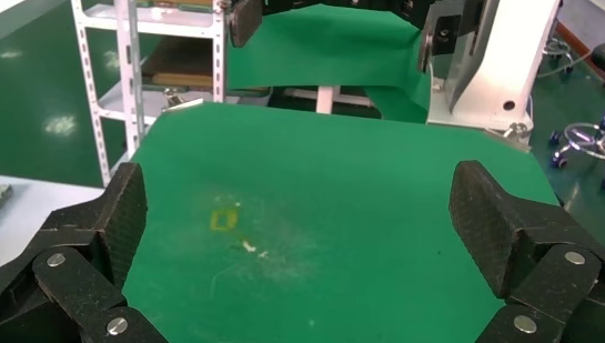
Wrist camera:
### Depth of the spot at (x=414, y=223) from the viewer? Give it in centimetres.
64.0 centimetres

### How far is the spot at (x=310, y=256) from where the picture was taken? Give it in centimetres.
57.1 centimetres

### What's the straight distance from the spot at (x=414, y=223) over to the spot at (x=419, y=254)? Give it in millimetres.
55 millimetres

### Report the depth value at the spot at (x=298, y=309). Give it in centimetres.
51.3 centimetres

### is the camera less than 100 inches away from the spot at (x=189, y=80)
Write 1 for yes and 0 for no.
1

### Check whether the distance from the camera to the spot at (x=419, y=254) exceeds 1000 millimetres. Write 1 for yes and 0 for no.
0

